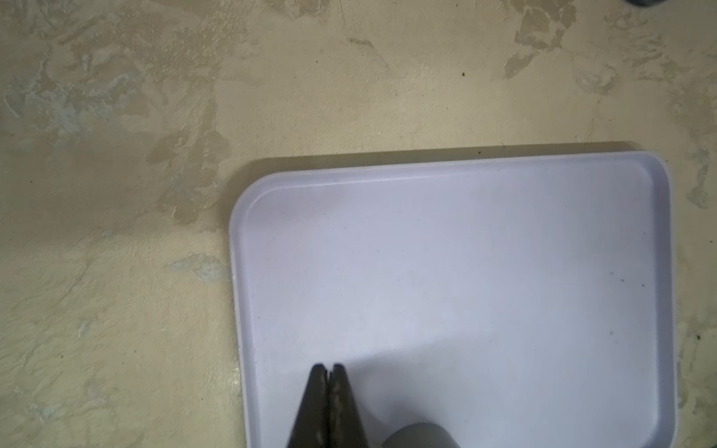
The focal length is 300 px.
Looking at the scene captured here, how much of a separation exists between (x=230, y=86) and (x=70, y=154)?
0.10m

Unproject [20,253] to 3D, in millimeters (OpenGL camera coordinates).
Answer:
(-185, -15, -149)

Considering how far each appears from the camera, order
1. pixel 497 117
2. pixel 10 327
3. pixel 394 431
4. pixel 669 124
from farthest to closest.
pixel 669 124
pixel 497 117
pixel 394 431
pixel 10 327

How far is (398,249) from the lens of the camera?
0.22 metres

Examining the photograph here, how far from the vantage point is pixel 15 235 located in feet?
0.48

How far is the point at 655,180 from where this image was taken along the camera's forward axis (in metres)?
0.30

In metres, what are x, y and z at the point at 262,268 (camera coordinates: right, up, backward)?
(-0.063, -0.027, -0.189)

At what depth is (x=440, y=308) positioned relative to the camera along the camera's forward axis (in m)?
0.23

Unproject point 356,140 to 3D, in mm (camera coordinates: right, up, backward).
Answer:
(-2, 55, -208)

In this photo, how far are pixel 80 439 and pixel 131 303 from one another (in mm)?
77

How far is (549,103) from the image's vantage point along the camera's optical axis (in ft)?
0.86

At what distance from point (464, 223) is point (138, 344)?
9.12 inches

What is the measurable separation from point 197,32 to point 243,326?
172mm

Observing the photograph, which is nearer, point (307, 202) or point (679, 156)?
point (307, 202)

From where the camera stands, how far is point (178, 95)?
170mm

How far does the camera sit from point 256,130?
0.609 feet

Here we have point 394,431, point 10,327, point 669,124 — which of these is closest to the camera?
point 10,327

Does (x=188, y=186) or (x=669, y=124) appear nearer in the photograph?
(x=188, y=186)

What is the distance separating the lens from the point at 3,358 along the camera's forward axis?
149 mm

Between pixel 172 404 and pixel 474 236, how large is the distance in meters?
0.23

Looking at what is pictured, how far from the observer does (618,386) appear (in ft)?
0.96

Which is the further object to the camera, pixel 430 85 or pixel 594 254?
pixel 594 254

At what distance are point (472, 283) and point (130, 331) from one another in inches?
9.20
